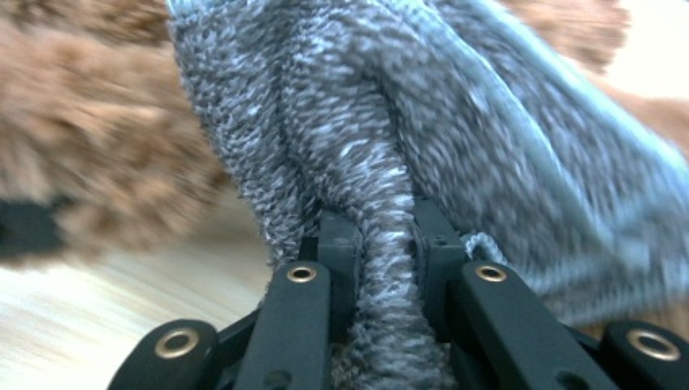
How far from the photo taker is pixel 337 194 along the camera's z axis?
0.09 metres

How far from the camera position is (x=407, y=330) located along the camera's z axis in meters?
0.08

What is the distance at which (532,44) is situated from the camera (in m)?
0.09

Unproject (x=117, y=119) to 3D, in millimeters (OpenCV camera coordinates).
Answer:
(-79, -26, 122)

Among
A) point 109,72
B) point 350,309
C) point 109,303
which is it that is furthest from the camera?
point 109,303

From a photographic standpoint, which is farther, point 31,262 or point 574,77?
point 31,262

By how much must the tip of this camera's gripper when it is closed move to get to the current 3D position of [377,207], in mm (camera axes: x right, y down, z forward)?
(-1, -4, -27)

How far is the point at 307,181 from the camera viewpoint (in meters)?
0.10

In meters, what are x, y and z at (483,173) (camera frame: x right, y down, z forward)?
(0.036, -0.006, 0.091)

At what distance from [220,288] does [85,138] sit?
0.08 m

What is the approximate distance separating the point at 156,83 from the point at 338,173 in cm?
8.8

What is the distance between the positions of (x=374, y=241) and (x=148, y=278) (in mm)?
127

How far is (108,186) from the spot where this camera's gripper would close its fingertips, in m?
0.10

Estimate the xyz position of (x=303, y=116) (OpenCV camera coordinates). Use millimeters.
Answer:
(-10, -20, 90)

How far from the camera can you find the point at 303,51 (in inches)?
3.55

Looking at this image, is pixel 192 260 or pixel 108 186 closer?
pixel 108 186

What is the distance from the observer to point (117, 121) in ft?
0.40

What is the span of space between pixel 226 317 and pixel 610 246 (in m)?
0.14

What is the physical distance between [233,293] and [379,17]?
13.1 cm

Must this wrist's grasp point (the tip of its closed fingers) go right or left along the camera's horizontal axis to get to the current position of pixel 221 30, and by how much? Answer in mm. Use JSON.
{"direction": "left", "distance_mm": 40}

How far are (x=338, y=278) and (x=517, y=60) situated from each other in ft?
0.24

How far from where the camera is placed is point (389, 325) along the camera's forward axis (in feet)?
0.25

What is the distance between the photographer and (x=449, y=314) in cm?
7.6

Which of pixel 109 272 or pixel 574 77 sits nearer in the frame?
pixel 574 77

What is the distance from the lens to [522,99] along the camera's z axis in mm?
92

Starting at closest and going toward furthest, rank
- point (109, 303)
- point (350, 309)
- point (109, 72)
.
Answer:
point (350, 309)
point (109, 72)
point (109, 303)

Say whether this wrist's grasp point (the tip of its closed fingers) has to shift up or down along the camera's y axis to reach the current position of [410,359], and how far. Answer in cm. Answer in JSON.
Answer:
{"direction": "down", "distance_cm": 2.9}
